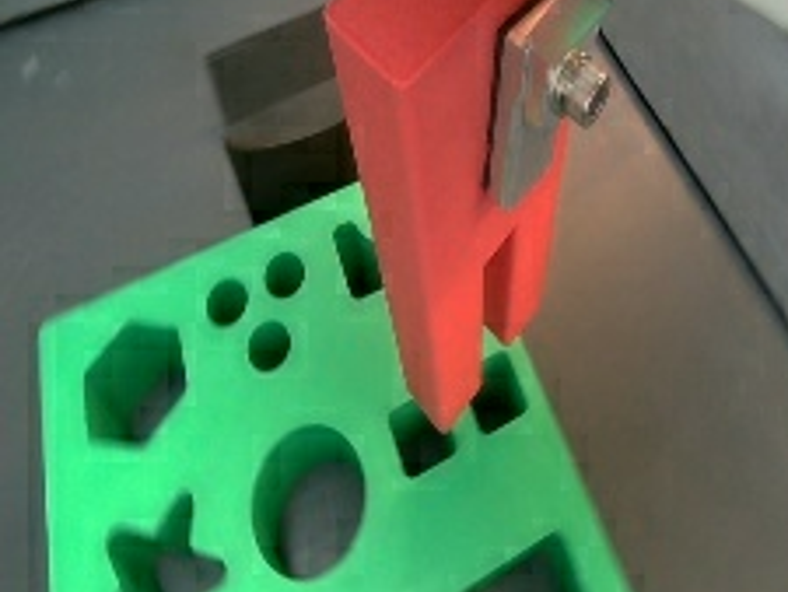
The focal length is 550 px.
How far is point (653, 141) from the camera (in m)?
0.394
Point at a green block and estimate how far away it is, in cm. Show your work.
Location: (187, 408)
Opposite edges: (47, 436), (558, 436)
Span in pixels = 558 − 47 = 511 px
Physical span ≈ 24.4 cm
Distance from the camera = focal length × physical span ÷ span in pixels = 550 × 24.4 ÷ 511 = 26.3 cm
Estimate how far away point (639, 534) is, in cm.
29.1
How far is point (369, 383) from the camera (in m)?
0.272
